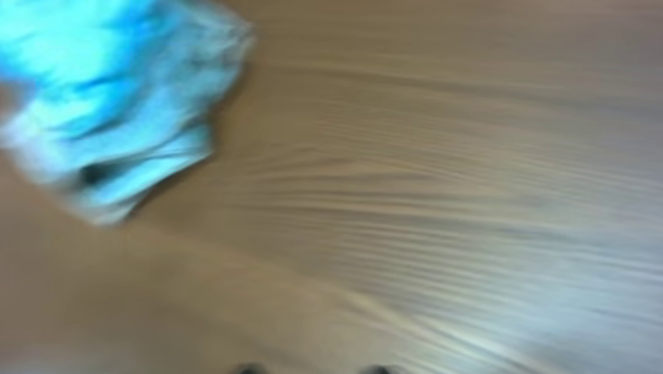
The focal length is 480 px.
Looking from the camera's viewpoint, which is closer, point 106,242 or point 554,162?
point 554,162

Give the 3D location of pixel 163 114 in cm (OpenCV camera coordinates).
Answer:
(-17.7, -7.6, 49.9)

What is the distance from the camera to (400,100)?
0.472 meters

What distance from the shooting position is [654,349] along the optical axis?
332mm

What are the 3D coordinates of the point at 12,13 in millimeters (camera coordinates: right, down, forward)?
(-330, -179, 487)

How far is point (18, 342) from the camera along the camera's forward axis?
56.8 cm

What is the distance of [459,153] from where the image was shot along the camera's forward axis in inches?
17.03

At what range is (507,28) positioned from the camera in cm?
45.5

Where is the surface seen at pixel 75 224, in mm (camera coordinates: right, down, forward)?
(-327, 48, 593)

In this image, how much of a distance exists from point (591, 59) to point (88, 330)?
0.581m

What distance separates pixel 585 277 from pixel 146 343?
424 millimetres

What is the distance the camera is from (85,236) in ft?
1.901

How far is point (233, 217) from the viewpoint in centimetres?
50.3

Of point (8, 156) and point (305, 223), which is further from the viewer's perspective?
point (8, 156)

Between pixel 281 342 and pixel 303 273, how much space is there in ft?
0.221

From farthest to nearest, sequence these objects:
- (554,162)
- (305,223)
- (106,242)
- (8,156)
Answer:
(8,156) > (106,242) > (305,223) > (554,162)

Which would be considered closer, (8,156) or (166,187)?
(166,187)

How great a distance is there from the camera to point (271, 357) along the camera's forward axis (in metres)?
0.436

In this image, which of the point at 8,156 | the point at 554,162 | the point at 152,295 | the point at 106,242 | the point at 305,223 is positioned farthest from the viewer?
the point at 8,156

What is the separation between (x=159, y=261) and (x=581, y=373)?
418 mm

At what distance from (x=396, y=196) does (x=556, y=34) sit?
0.656 ft

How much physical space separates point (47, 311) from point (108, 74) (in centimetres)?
30.4

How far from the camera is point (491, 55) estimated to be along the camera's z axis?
0.452 meters
